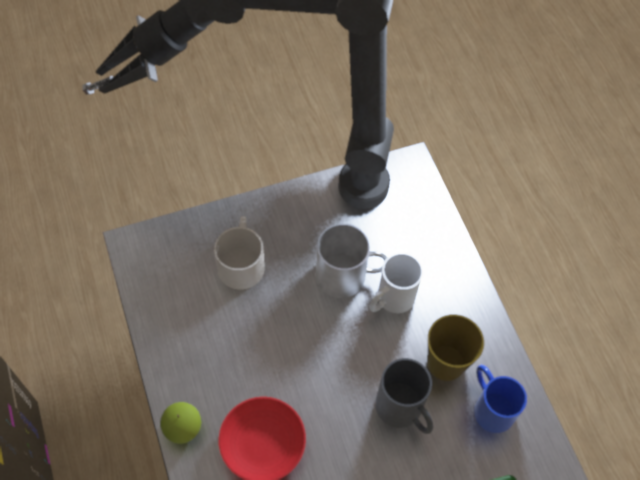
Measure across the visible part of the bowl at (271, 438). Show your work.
Real size ≈ 13.8 cm
Endpoints: (218, 438), (305, 438)
Apparent size = 305 - 218 = 87 px
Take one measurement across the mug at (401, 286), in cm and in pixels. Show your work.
Real size ≈ 6.5 cm
Endpoints: (380, 279), (417, 291)
Apparent size = sqrt((417 - 380)^2 + (291 - 279)^2) = 39 px
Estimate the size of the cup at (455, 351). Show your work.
Real size ≈ 10.4 cm
Endpoints: (455, 314), (455, 378)
Apparent size = 378 - 314 = 64 px
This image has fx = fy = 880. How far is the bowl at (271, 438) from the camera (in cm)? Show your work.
Depth = focal length * real size / apparent size = 880 * 13.8 / 87 = 139.6 cm
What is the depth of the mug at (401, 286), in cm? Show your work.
Depth = focal length * real size / apparent size = 880 * 6.5 / 39 = 146.7 cm
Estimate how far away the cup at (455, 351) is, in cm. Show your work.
Depth = focal length * real size / apparent size = 880 * 10.4 / 64 = 143.0 cm
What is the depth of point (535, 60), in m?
2.746
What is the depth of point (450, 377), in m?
1.454
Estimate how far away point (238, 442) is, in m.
1.415
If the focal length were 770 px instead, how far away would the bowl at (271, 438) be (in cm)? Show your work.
Depth = focal length * real size / apparent size = 770 * 13.8 / 87 = 122.1 cm
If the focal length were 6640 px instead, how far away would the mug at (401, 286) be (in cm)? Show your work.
Depth = focal length * real size / apparent size = 6640 * 6.5 / 39 = 1106.7 cm
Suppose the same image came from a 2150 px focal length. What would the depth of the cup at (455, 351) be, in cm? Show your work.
Depth = focal length * real size / apparent size = 2150 * 10.4 / 64 = 349.4 cm
